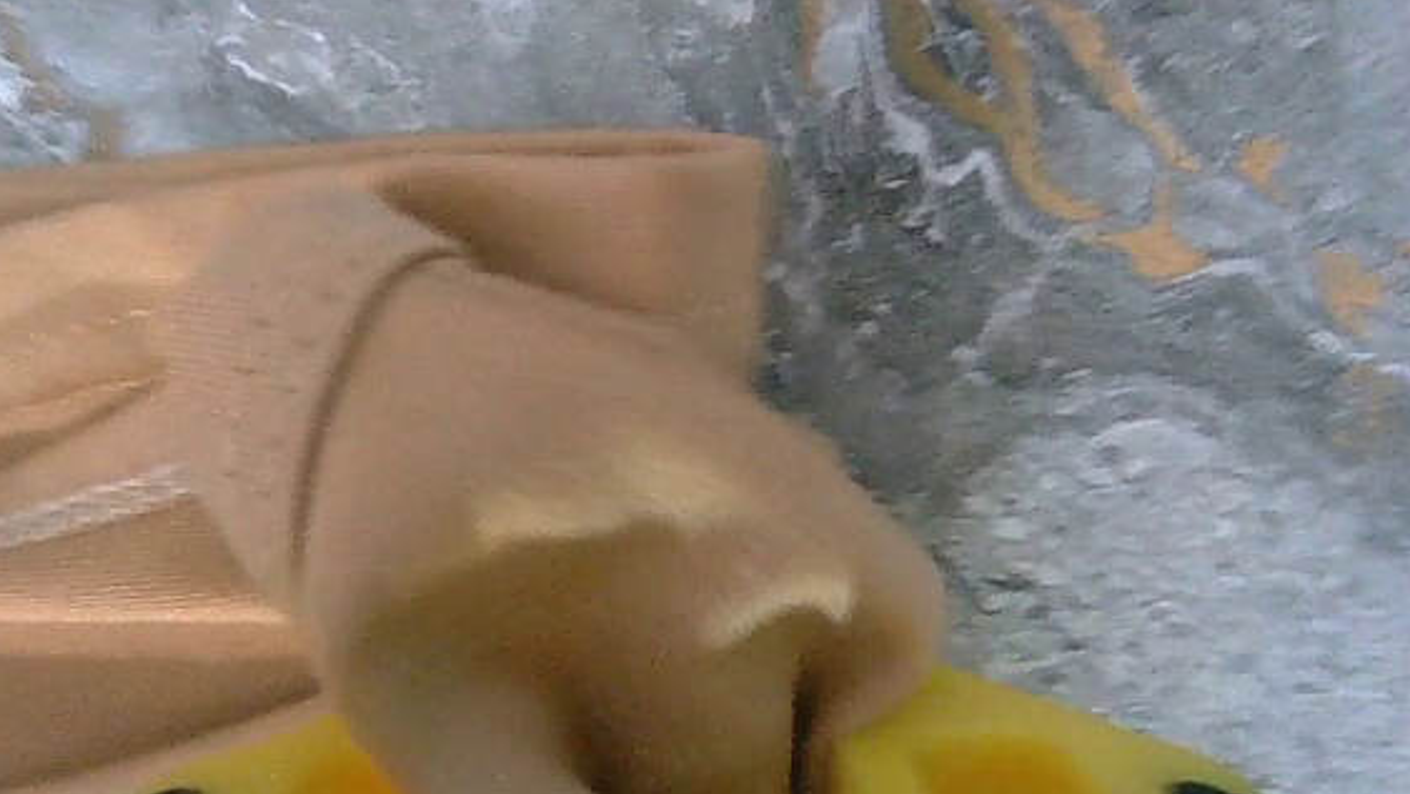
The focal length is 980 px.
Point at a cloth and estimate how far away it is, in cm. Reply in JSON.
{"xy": [384, 427], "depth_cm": 6.8}
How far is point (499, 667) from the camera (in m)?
0.07
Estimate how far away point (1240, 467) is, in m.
0.08
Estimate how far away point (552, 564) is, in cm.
6.4
